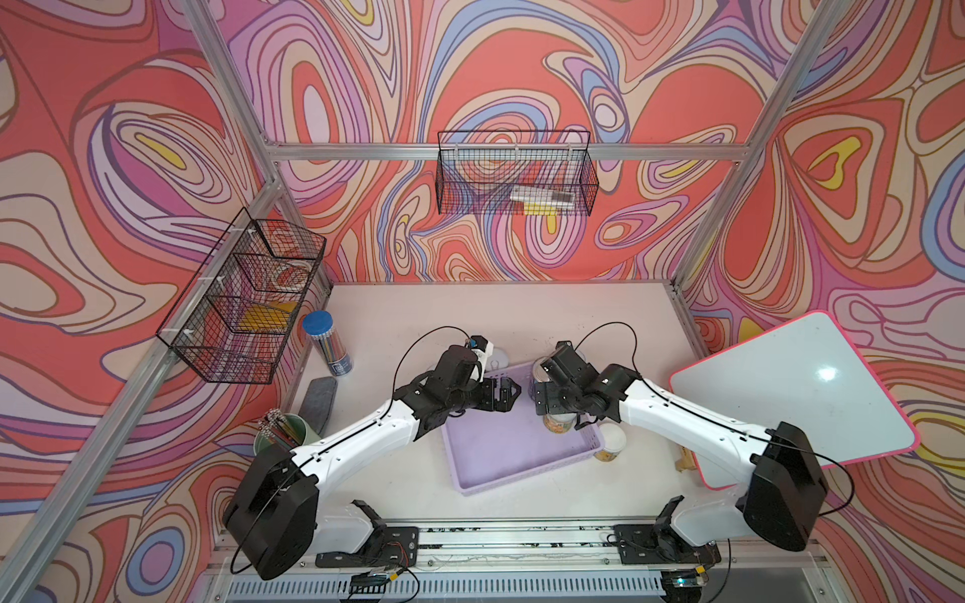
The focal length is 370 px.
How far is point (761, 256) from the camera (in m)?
0.89
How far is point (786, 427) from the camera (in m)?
0.45
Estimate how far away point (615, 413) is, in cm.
57.1
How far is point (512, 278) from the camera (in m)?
1.27
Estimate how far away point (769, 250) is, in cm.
86.9
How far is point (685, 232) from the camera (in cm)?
112.6
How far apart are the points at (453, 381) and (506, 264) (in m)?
0.66
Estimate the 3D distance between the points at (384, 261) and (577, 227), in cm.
61.7
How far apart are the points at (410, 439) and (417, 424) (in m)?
0.03
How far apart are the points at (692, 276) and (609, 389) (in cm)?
83.1
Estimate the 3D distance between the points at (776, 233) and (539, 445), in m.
0.74
